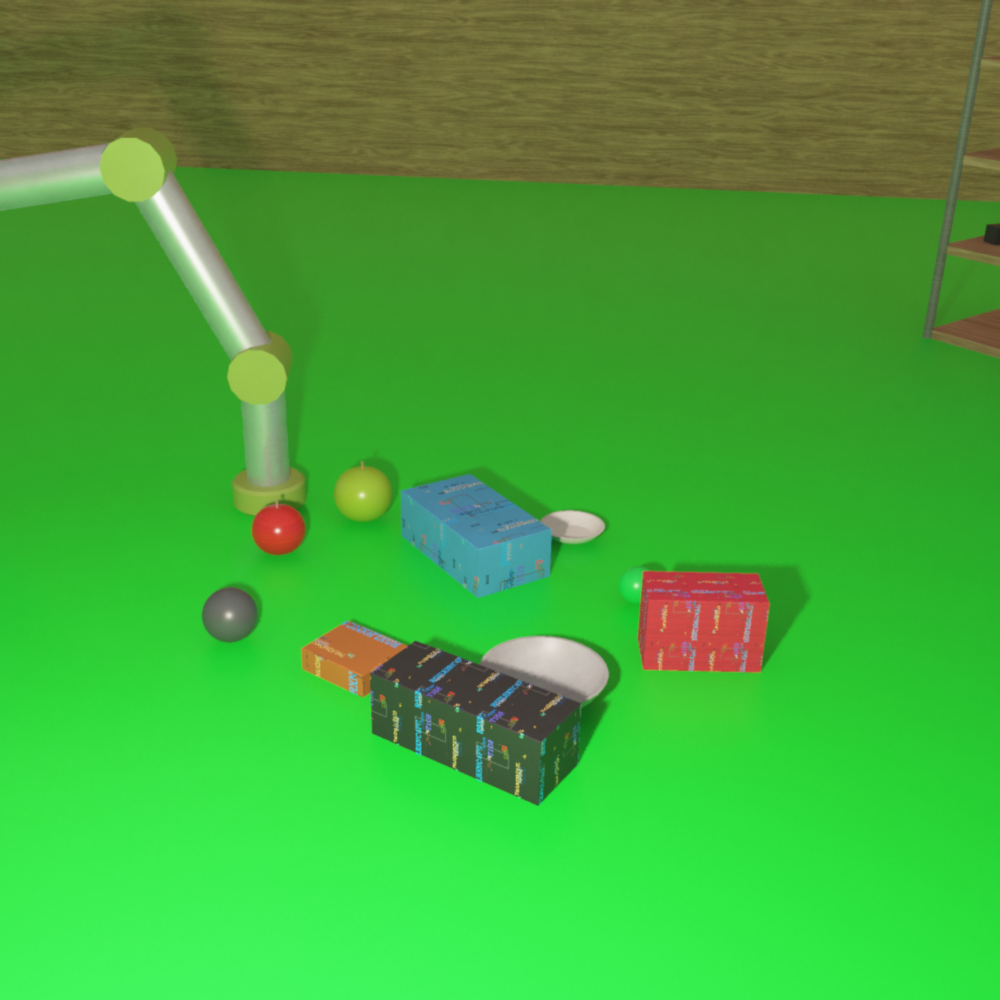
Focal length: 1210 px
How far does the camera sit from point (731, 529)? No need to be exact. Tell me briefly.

Point (731, 529) lies at roughly 1.5 meters from the camera.

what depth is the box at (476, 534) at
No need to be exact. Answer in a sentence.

The distance from the camera to the box at (476, 534) comes out to 1.3 meters.

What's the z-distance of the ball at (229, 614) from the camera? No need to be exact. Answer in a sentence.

Judging by eye, the ball at (229, 614) is 1.2 meters from the camera.

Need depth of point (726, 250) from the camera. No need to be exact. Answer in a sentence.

In this image, the depth of point (726, 250) is roughly 2.8 meters.

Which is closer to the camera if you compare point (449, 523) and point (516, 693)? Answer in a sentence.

Weighing point (449, 523) against point (516, 693) for camera distance, the nearer is point (516, 693).

